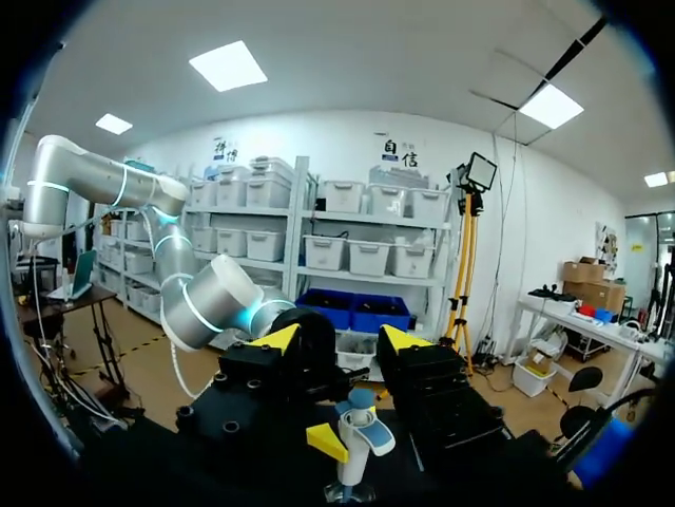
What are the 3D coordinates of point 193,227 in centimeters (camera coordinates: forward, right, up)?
(174.9, -139.2, 18.1)

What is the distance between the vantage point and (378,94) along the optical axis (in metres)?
1.80

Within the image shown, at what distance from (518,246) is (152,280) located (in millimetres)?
4253

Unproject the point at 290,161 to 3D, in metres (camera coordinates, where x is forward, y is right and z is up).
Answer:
(2.178, -0.541, 0.901)

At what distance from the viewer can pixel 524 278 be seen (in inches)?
76.94

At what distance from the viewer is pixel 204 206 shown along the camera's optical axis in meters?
1.71

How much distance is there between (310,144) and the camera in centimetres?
216.2

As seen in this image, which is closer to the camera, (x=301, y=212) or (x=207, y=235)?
(x=301, y=212)

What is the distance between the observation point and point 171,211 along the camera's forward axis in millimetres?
462

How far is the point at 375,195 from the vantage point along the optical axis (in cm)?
158.4

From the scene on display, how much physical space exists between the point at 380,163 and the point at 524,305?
81.58 inches

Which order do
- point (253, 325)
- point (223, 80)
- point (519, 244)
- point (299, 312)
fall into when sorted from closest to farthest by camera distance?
point (299, 312) → point (253, 325) → point (223, 80) → point (519, 244)

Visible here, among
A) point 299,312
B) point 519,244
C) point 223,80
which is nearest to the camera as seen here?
point 299,312

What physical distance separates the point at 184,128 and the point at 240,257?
95.38 inches

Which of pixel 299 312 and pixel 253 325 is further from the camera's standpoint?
pixel 253 325

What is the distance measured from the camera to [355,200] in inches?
61.70

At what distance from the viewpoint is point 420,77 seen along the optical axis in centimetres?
143.4

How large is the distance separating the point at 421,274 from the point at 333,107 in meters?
1.95

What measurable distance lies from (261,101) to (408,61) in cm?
162.2

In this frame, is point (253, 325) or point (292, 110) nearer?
point (253, 325)

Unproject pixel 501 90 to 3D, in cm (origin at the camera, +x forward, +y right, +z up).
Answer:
(121.8, 142.5, 139.8)

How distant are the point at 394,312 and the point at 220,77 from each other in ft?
8.79

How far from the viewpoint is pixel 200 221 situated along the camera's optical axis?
2.15m
